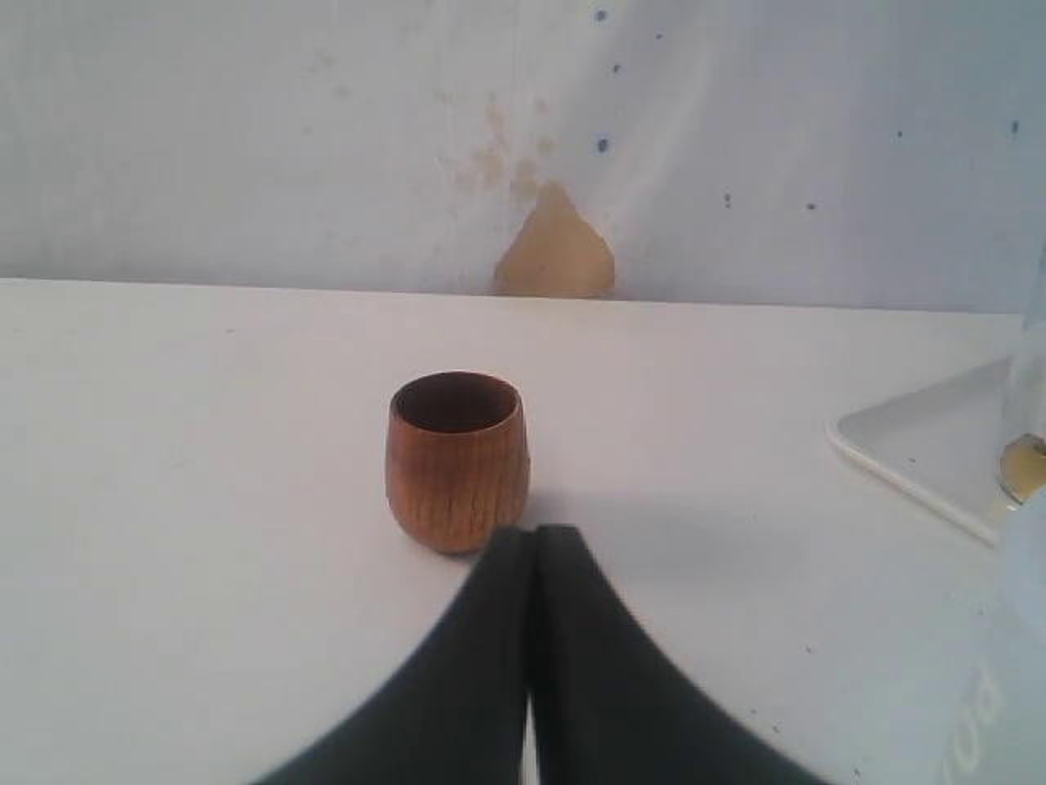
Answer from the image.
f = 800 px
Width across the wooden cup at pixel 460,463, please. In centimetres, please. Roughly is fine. About 7 cm, judging by the image.
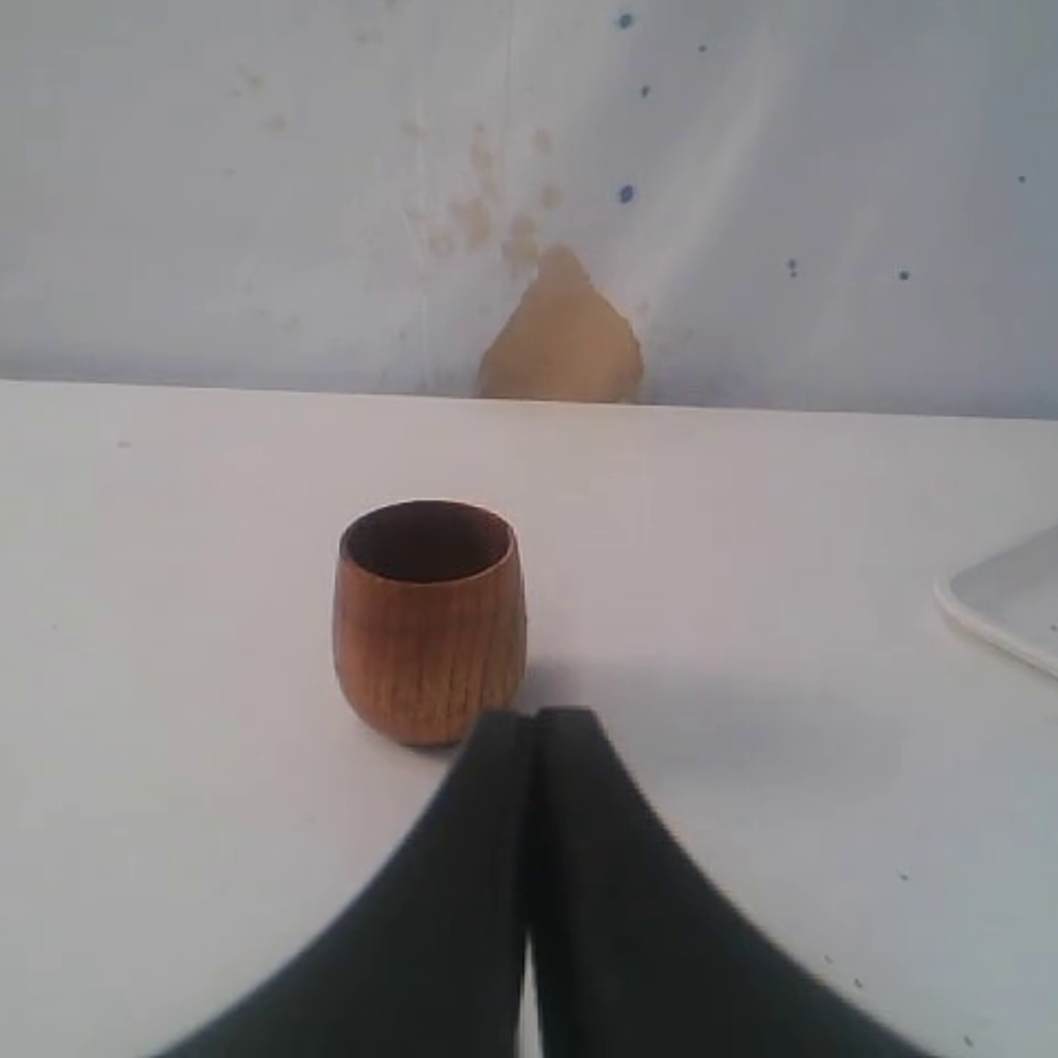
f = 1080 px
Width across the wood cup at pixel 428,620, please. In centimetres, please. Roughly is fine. About 7 cm, judging by the image.
